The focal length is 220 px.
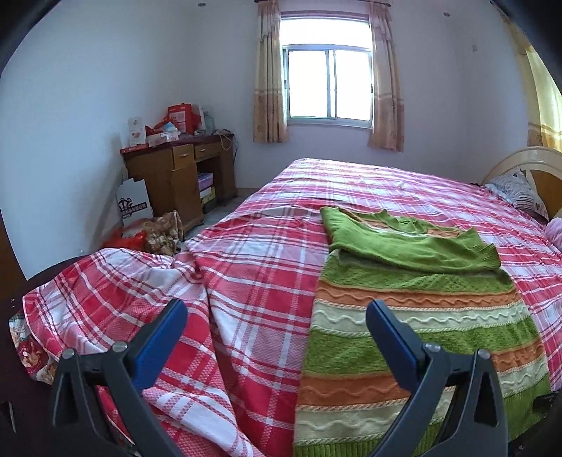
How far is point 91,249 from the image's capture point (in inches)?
46.88

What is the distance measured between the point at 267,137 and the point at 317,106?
65.9 cm

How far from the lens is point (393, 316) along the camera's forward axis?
3.38 inches

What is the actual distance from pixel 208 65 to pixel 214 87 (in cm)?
34.8

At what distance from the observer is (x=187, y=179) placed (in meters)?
1.552

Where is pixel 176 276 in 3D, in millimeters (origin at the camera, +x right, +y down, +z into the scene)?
(-135, 52, 271)

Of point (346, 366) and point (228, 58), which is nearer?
point (346, 366)

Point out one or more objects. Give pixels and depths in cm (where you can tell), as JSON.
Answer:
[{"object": "wide bed", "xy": [267, 281], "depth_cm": 28.6}, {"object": "curtained window", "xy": [328, 84]}, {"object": "striped knitted sweater", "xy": [414, 327]}, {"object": "wooden desk", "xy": [175, 179], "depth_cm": 143.5}]

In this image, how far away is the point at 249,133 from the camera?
2200 mm

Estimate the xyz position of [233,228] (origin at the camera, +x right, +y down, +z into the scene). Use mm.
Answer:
(-83, -21, 437)

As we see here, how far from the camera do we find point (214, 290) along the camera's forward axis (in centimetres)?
25.6

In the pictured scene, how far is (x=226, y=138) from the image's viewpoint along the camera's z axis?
2052 millimetres

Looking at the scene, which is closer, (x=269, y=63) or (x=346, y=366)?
(x=346, y=366)

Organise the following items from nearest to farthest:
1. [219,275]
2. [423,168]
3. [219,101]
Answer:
[219,275], [423,168], [219,101]

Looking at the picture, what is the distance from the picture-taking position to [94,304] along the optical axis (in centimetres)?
22.3

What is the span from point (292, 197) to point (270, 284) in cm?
37.4

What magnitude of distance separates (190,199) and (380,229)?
1550 mm

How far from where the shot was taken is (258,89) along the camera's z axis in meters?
1.860
